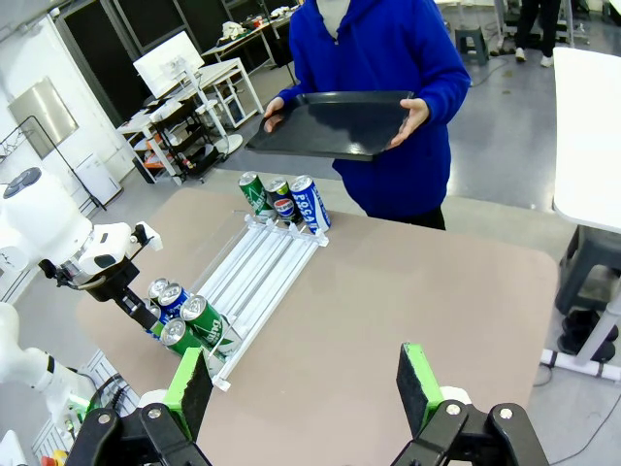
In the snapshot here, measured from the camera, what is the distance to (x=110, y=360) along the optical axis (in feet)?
2.44

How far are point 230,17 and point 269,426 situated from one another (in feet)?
18.45

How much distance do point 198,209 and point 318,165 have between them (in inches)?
69.76

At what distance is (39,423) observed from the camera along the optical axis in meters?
1.75

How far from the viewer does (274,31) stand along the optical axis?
4.12 metres

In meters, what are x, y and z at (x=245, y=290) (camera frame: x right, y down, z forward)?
(-0.142, 0.103, 0.744)

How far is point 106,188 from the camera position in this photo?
12.489ft

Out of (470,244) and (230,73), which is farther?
(230,73)

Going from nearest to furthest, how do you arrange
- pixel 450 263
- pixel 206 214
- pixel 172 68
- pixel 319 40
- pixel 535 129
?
pixel 450 263 → pixel 319 40 → pixel 206 214 → pixel 535 129 → pixel 172 68

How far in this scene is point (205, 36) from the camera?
14.816ft

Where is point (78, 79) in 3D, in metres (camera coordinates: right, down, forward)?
(-2.862, -2.004, 3.334)

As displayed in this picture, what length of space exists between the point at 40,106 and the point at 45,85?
25.5cm

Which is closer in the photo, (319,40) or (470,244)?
(470,244)

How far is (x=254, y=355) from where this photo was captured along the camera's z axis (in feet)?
2.07

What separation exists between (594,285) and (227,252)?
1560 millimetres

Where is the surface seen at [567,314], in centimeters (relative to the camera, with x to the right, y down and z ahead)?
(112.9, 31.6, 125.3)

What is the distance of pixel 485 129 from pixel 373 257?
2209mm

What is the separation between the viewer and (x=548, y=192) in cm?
175.2

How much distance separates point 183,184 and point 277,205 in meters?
2.81

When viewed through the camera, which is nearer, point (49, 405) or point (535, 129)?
point (49, 405)

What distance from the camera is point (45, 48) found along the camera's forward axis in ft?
9.38

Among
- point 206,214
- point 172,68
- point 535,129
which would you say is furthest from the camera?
point 172,68

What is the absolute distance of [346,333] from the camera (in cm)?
60.0
